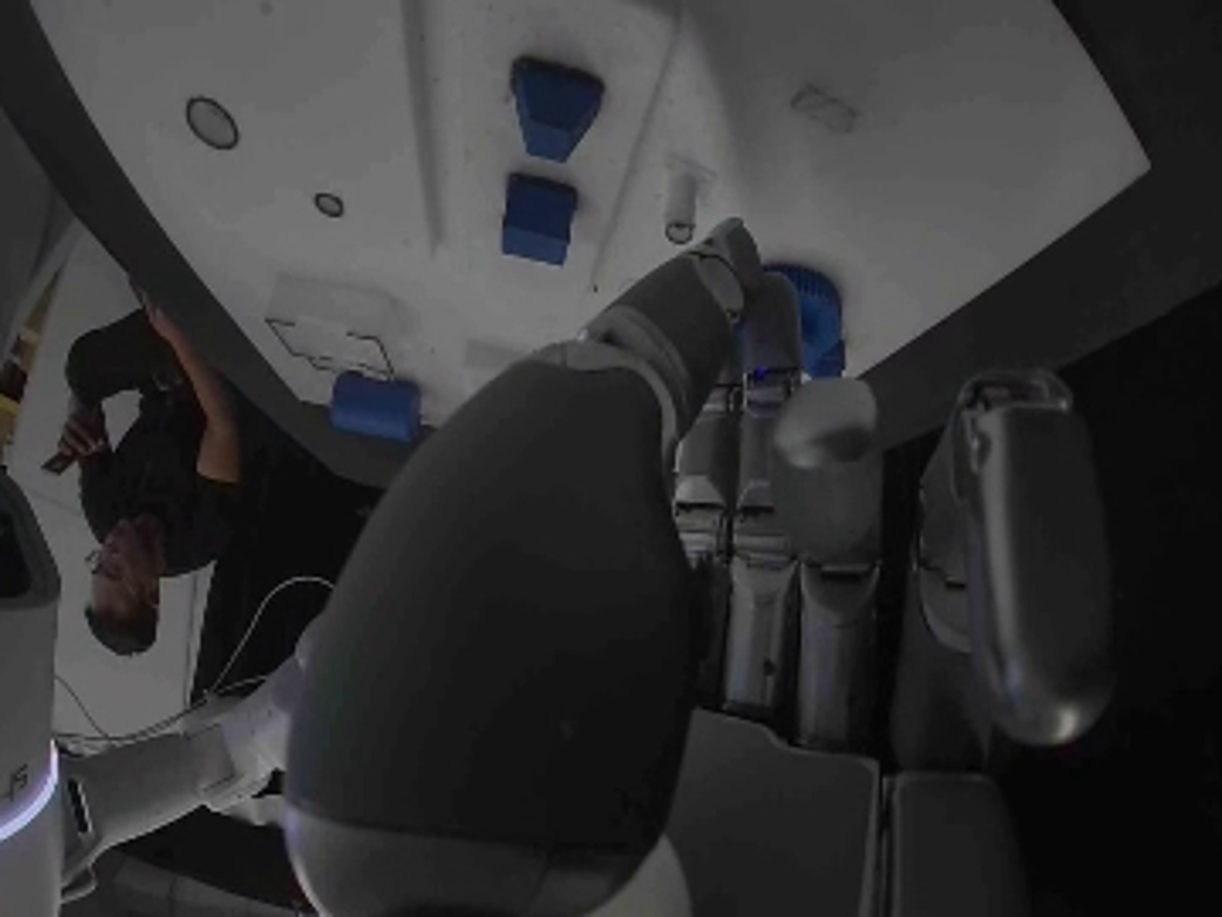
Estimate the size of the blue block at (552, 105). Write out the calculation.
Real span: about 2.2 cm
Edges: (541, 158), (561, 69)
Span in pixels = sqrt((561 - 541)^2 + (158 - 69)^2) = 91 px
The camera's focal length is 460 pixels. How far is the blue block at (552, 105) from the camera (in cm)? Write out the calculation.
Distance = focal length * real span / span in pixels = 460 * 2.2 / 91 = 11.1 cm
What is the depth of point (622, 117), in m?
0.12
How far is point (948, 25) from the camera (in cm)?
8.4
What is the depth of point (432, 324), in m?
0.24
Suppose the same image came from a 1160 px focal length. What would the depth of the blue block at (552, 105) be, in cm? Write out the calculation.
Distance = focal length * real span / span in pixels = 1160 * 2.2 / 91 = 28.0 cm
